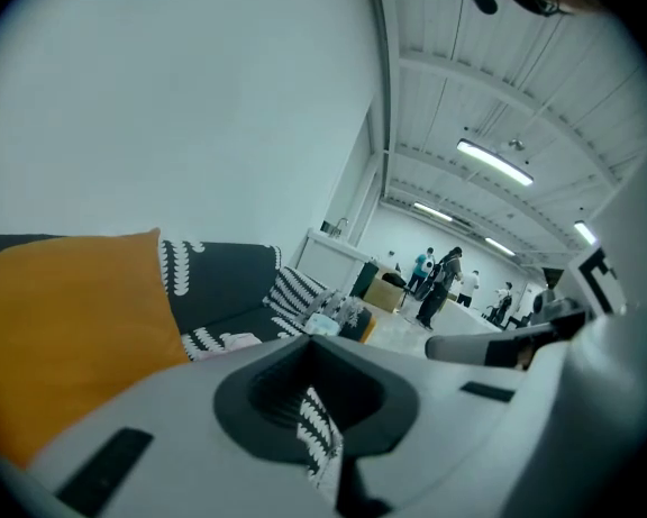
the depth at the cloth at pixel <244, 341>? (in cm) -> 39.3
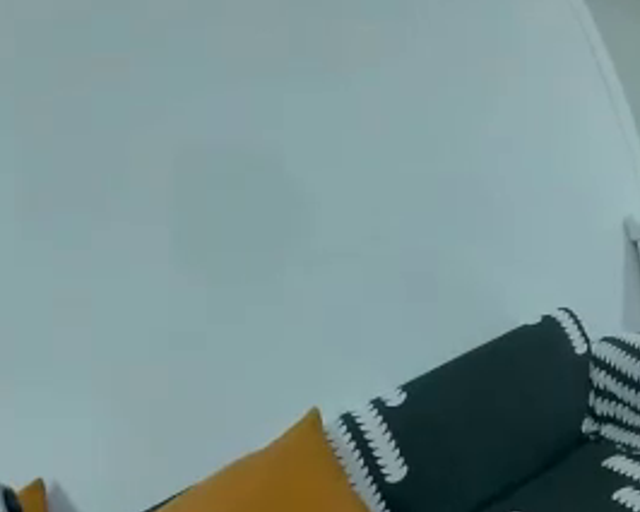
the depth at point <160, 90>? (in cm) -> 73.0
